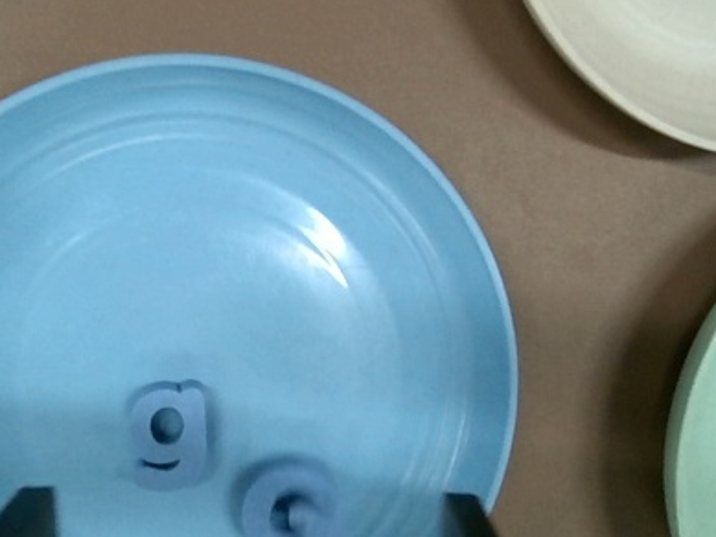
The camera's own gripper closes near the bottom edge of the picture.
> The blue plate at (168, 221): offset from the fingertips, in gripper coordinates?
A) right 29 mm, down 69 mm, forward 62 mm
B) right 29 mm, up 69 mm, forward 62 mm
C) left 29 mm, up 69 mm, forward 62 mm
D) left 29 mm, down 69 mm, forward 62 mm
C
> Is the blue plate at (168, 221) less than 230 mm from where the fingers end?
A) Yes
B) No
A
